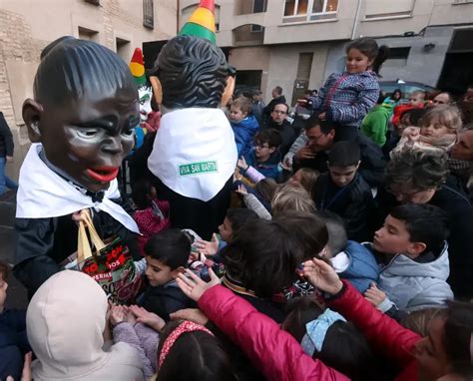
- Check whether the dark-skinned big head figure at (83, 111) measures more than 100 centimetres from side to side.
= no
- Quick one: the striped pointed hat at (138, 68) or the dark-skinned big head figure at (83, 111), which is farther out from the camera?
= striped pointed hat
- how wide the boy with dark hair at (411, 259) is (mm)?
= 368
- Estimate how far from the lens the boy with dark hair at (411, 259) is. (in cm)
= 162.6
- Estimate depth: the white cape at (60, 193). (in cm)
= 139.9
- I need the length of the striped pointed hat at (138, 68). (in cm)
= 31.8
